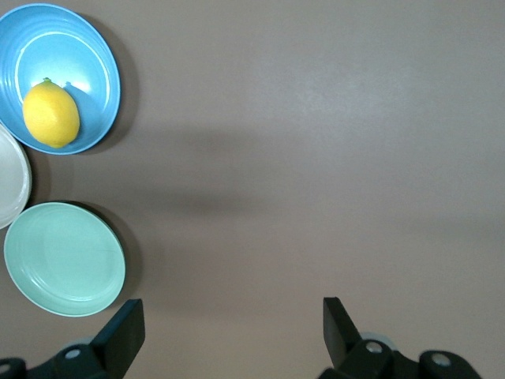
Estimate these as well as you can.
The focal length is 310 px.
Which of the lemon or the mint-green plate at <64, 254> would throw a shadow covering more area if both stood equally far from a single light?
the mint-green plate

Should a claim that the lemon takes up less space than the mint-green plate at <64, 254> be corrected?
no

To push the blue plate at <48, 41> off the nearer of the photo's left and right edges, which side of it do I poke, left or right?
right

